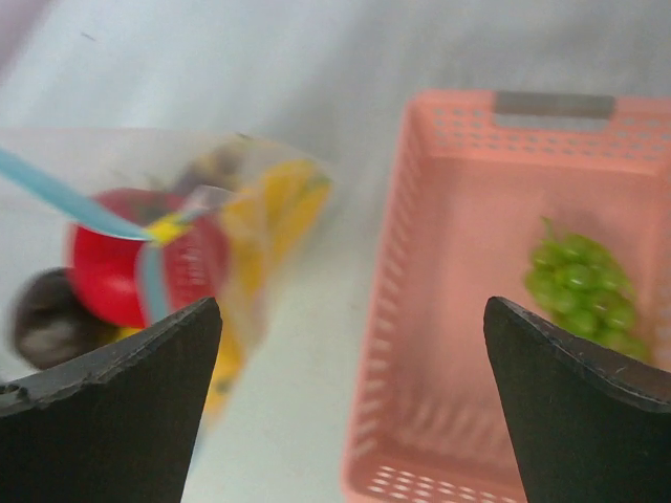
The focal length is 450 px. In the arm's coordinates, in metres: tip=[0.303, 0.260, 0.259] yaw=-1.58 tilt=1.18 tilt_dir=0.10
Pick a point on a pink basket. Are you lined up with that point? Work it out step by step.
Pink basket: pixel (603, 162)
Spot straight below the gripper: (424, 353)
Error right in the image ≈ 0.154 m
Error up in the image ≈ 0.149 m
Image right, in the arm's axes = (cos(yaw), sin(yaw)) = (cos(-1.58), sin(-1.58)) = (-0.009, -1.000)
Image up, in the arm's axes = (-sin(yaw), cos(yaw)) = (1.000, -0.009)
Move = error right * image right + error up * image up = 0.154 * (-0.009, -1.000) + 0.149 * (1.000, -0.009) = (0.148, -0.155) m
New position = tip + move = (0.303, 0.260) + (0.148, -0.155) = (0.451, 0.105) m
Distance to move = sqrt(0.148^2 + (-0.155)^2) = 0.214 m
Lined up (within 0.02 m)? 0.214 >= 0.02, so no
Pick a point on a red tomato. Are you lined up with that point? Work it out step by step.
Red tomato: pixel (103, 256)
Spot straight below the gripper: (424, 353)
Error right in the image ≈ -0.140 m
Error up in the image ≈ 0.037 m
Image right, in the arm's axes = (cos(yaw), sin(yaw)) = (cos(-1.58), sin(-1.58)) = (-0.009, -1.000)
Image up, in the arm's axes = (-sin(yaw), cos(yaw)) = (1.000, -0.009)
Move = error right * image right + error up * image up = -0.140 * (-0.009, -1.000) + 0.037 * (1.000, -0.009) = (0.038, 0.140) m
New position = tip + move = (0.303, 0.260) + (0.038, 0.140) = (0.341, 0.400) m
Distance to move = sqrt(0.038^2 + 0.140^2) = 0.145 m
Lined up (within 0.02 m)? 0.145 >= 0.02, so no
